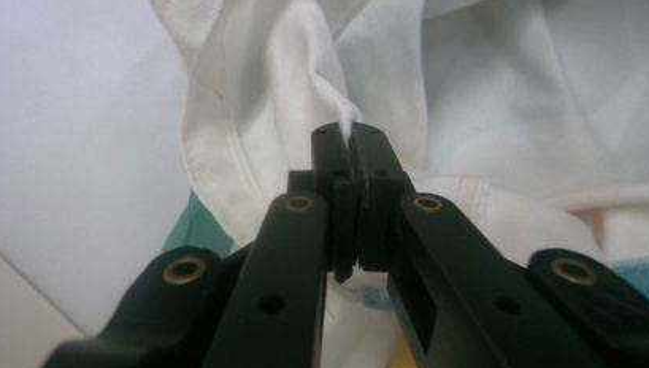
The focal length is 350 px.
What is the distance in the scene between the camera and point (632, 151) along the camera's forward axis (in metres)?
0.17

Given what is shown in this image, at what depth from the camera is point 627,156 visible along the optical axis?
164mm

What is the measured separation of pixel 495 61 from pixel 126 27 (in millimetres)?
216

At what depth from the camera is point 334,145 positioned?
104mm

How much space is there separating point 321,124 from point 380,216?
0.05m

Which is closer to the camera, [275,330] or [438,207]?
[275,330]

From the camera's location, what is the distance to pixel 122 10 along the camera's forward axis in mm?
213

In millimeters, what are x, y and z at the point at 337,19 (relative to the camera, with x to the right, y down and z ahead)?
(6, -73, 153)

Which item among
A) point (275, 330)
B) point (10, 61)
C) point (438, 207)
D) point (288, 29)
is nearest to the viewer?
point (275, 330)

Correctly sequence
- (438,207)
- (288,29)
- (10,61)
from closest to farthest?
(438,207)
(288,29)
(10,61)

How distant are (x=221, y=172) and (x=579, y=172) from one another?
16.8 centimetres

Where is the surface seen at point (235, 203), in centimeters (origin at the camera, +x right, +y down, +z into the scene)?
(-3.8, 0.9, 14.8)

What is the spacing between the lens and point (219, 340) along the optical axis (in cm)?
4.8

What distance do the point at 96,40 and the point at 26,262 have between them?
0.13 m

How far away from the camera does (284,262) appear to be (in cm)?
6.2

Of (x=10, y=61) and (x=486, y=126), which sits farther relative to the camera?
(x=10, y=61)

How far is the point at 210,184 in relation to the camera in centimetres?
15.1

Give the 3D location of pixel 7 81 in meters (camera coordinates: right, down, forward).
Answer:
(-0.184, -0.059, 0.196)

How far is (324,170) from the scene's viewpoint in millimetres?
91

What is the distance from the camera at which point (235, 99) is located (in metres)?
0.16

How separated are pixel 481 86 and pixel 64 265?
0.737 feet

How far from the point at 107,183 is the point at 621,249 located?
237 mm

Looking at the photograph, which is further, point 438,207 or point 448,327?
point 438,207
